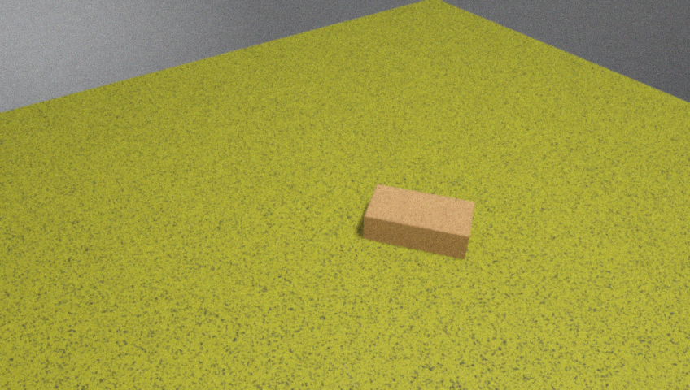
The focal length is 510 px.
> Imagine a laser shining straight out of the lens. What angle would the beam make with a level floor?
40°
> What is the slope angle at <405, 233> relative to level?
90°
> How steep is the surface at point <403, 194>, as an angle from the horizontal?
0°
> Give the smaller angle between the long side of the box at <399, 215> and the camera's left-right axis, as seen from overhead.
17°
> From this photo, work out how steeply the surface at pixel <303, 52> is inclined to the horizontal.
0°
